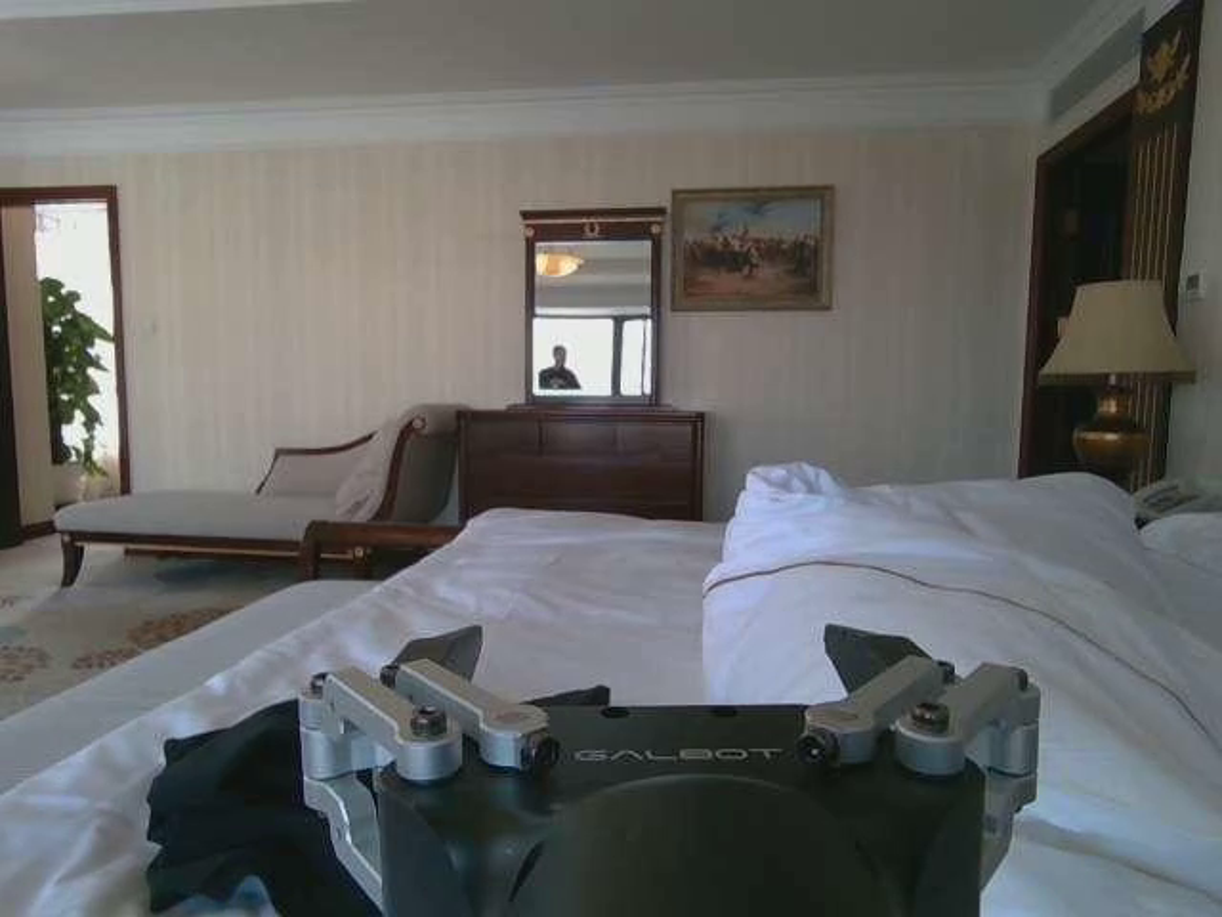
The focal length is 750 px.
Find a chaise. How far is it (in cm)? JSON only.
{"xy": [388, 476], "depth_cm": 331.3}
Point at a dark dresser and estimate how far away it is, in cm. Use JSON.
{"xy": [596, 459], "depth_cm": 345.2}
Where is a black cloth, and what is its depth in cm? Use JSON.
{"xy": [231, 820], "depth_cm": 50.7}
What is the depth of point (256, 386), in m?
4.11
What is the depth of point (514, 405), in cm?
373.5
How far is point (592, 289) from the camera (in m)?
3.81
